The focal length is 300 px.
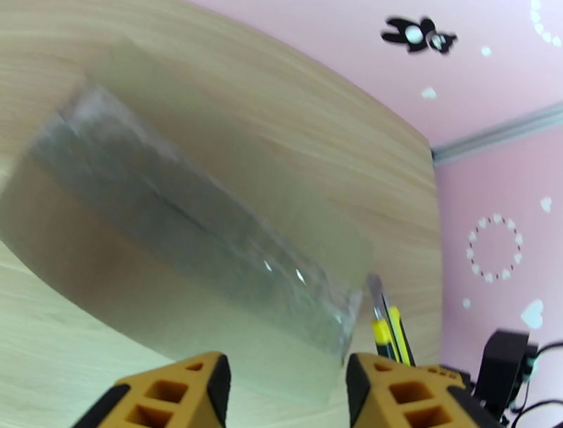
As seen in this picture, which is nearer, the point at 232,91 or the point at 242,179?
the point at 242,179

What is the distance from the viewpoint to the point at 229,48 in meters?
0.383

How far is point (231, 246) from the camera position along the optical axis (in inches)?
5.97

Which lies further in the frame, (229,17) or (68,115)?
(229,17)

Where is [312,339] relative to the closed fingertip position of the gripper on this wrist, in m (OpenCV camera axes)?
(0.014, 0.026, 0.080)

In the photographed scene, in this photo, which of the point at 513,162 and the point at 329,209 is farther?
the point at 513,162

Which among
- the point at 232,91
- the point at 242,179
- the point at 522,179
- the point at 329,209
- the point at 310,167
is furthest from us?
the point at 522,179

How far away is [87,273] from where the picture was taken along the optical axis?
0.352 ft

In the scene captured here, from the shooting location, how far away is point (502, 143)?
609mm

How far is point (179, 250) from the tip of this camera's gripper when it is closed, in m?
0.077

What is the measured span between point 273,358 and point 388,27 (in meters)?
0.514

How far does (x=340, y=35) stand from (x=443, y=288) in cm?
66.3

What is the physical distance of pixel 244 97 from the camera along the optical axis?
38.4 centimetres

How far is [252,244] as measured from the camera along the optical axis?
0.159 meters

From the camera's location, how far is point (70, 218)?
0.106m

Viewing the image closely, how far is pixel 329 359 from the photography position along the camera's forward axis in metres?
0.176

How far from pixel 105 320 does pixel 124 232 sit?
4.2 centimetres

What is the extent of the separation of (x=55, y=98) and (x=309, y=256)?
0.318 m

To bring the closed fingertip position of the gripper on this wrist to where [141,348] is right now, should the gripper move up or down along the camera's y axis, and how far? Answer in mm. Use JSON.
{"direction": "down", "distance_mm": 82}

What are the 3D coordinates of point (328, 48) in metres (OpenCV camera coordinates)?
(0.079, -0.311, 0.472)

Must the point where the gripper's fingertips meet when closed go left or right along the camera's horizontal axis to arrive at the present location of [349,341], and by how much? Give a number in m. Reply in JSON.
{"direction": "right", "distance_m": 0.042}

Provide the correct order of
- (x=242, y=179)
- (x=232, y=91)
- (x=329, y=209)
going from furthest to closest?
(x=232, y=91), (x=329, y=209), (x=242, y=179)

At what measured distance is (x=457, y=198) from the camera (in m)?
0.718

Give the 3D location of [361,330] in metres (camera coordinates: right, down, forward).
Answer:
(0.121, 0.178, 0.439)

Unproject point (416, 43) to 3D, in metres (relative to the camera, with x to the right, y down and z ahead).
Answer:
(0.241, -0.320, 0.426)

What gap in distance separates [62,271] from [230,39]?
0.414 metres

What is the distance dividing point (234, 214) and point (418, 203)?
56.6cm
